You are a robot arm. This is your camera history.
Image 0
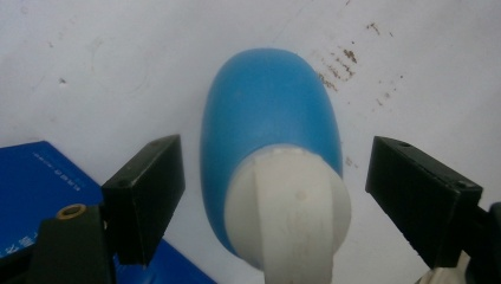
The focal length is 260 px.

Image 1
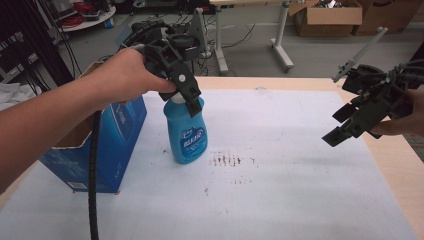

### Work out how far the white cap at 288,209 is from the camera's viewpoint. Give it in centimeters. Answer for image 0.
5.6 centimetres

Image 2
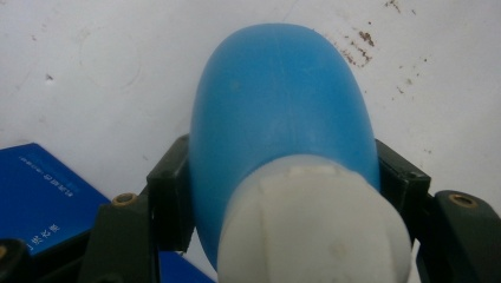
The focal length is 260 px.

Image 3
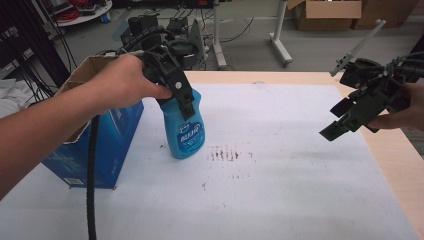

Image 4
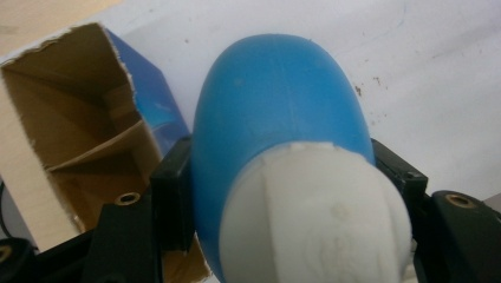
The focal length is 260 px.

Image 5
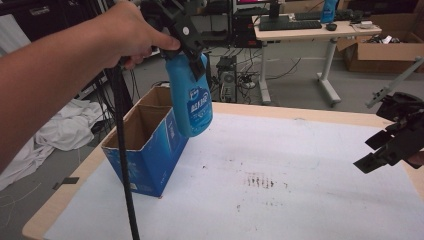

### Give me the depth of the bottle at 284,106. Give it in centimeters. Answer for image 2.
7.3 centimetres

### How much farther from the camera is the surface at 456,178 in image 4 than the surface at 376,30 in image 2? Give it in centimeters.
18.5 centimetres

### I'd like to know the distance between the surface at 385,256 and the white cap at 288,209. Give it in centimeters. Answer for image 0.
28.6 centimetres

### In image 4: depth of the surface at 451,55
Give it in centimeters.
38.8 centimetres

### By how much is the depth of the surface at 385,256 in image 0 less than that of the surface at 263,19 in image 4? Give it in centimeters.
10.2 centimetres

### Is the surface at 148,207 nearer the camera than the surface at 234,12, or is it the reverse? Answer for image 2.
The surface at 148,207

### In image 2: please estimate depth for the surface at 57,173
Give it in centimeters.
21.0 centimetres

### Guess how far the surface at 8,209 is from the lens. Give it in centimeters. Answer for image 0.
16.1 centimetres

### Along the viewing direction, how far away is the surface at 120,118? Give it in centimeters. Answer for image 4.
38.0 centimetres

